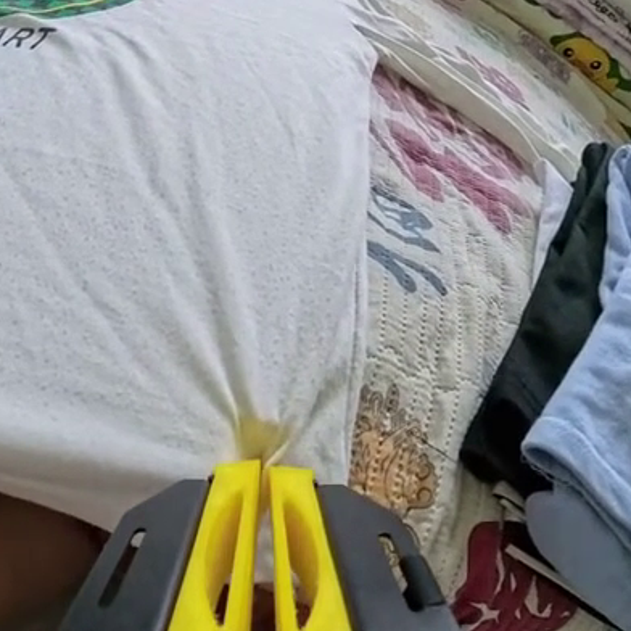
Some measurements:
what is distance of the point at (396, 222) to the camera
~17.4 in
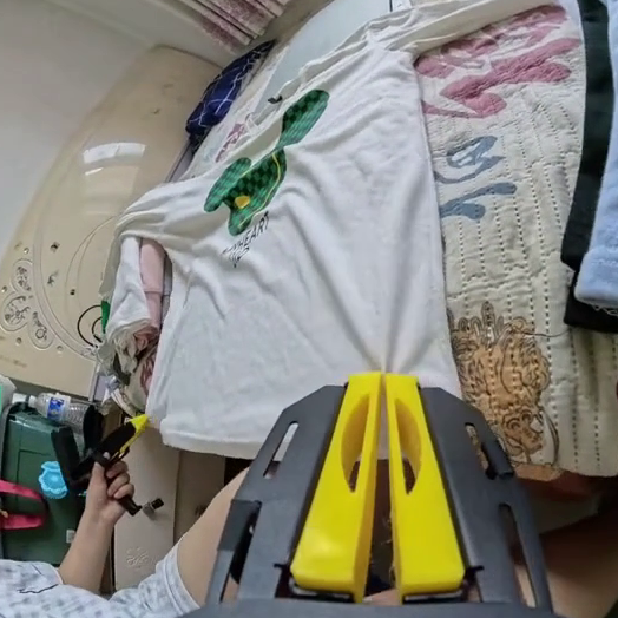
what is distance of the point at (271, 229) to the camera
~22.6 in
